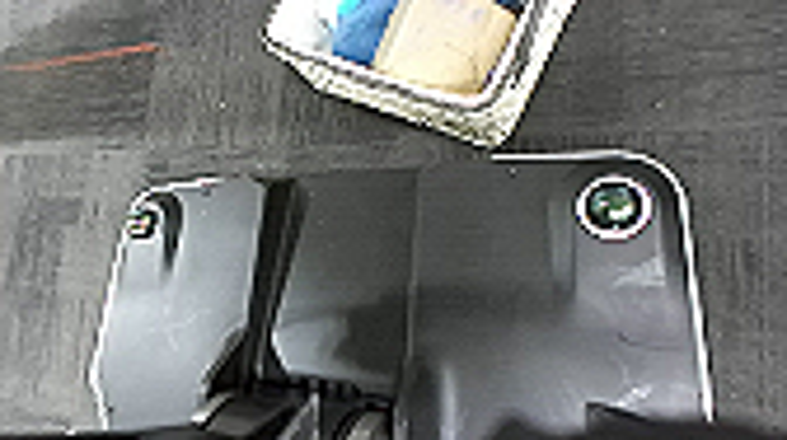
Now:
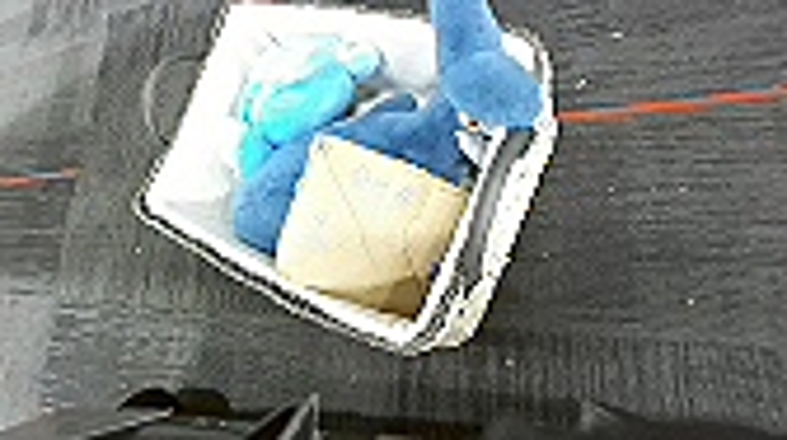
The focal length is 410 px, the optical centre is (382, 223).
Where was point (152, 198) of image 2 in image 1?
[271, 33]
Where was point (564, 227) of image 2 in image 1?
[577, 63]
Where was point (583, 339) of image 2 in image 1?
[584, 136]
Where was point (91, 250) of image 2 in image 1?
[177, 108]
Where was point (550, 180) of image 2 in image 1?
[568, 29]
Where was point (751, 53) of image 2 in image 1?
out of view
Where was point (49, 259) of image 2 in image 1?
[135, 120]
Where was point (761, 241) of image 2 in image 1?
[710, 62]
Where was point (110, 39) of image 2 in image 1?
out of view
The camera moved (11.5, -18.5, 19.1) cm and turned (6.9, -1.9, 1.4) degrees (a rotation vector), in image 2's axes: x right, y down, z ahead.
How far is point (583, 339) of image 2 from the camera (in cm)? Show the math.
Match in image 1: (584, 136)
Lens distortion: small
With the camera's turn undone = (584, 136) rotated by (-6.9, 1.9, -1.4) degrees = (596, 181)
Parallax in y = 181 - 339 = -158 px
Pixels from centre = 181 - 223 = -42 px
Depth = (focal length * move down - pixels from centre * move ahead) / parallax = (410 * (-18.5) - (-42) * 19.1) / (-158) = (-7585 - (-802.2)) / (-158) = -6782.8 / (-158) = 42.9 cm
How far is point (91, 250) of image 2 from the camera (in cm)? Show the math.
Match in image 1: (177, 108)
Lens distortion: small
With the camera's turn undone = (177, 108) rotated by (-6.9, 1.9, -1.4) degrees = (197, 166)
Parallax in x = 197 - 91 = 106 px
Pixels from centre = 197 - 382 = -185 px
Depth = (focal length * move right - pixels from centre * move ahead) / parallax = (410 * 11.5 - (-185) * 19.1) / 106 = (4715 - (-3533.5)) / 106 = 8248.5 / 106 = 77.8 cm
